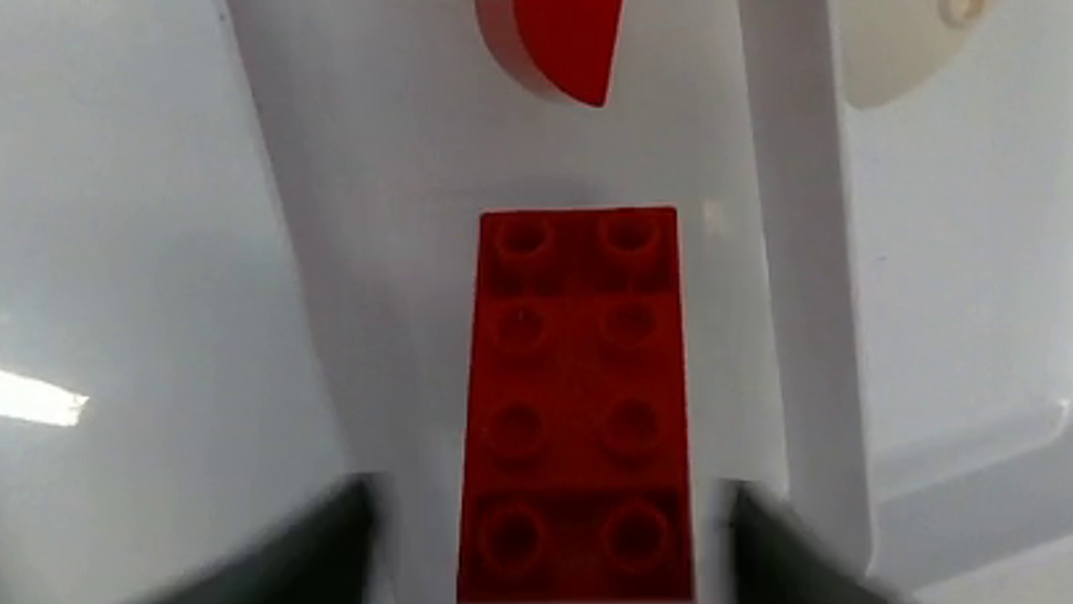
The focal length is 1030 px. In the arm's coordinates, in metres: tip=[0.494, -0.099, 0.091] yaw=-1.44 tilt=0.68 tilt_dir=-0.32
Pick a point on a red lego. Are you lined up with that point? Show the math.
Red lego: at (578, 471)
Spot straight below the gripper: (548, 493)
Error right in the picture ≈ 0.003 m
Error up in the picture ≈ 0.005 m
Picture right, in the arm's axes = (cos(yaw), sin(yaw)) = (cos(-1.44), sin(-1.44)) = (0.130, -0.991)
Picture up, in the arm's axes = (-sin(yaw), cos(yaw)) = (0.991, 0.130)
Move = error right * picture right + error up * picture up = 0.003 * (0.130, -0.991) + 0.005 * (0.991, 0.130) = (0.005, -0.002) m
Goal = tip + move = (0.494, -0.099) + (0.005, -0.002) = (0.499, -0.101) m
Length of the move = sqrt(0.005^2 + (-0.002)^2) = 0.005 m
Lined up (within 0.02 m)? 0.005 < 0.02, so yes
